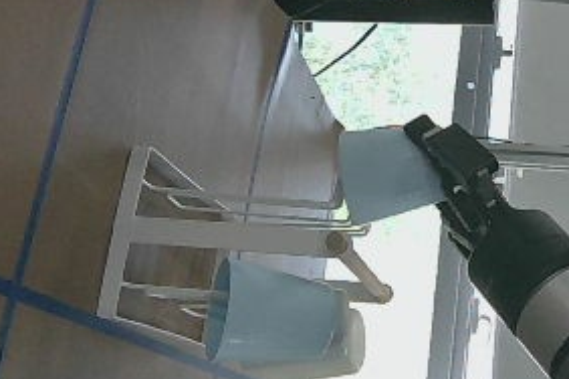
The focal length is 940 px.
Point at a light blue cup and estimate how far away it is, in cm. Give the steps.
Location: (265, 317)
Opposite edges: (210, 306), (333, 337)
Size in pixels = sqrt((333 - 210)^2 + (337 - 306)^2) = 127 px
Physical size ≈ 9.3 cm
Depth = focal length * physical size / size in pixels = 940 * 9.3 / 127 = 68.8 cm
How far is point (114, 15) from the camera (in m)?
0.673
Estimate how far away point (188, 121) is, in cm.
82.3
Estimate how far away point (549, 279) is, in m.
0.558
